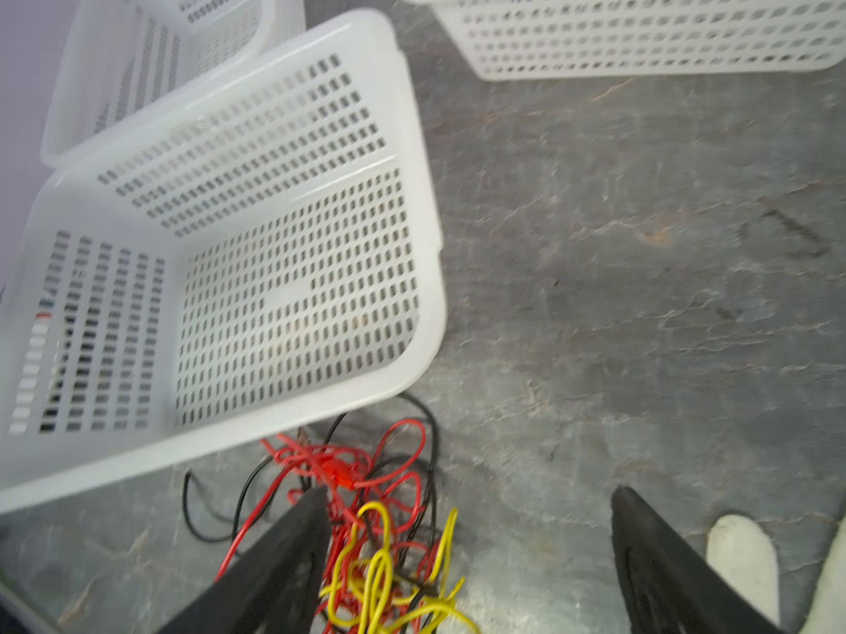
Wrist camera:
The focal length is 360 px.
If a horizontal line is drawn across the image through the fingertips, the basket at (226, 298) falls above it.
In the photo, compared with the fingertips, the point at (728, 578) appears lower.
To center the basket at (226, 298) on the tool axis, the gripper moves 23 cm left and 6 cm down.
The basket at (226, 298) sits 35 cm from the gripper's fingertips.
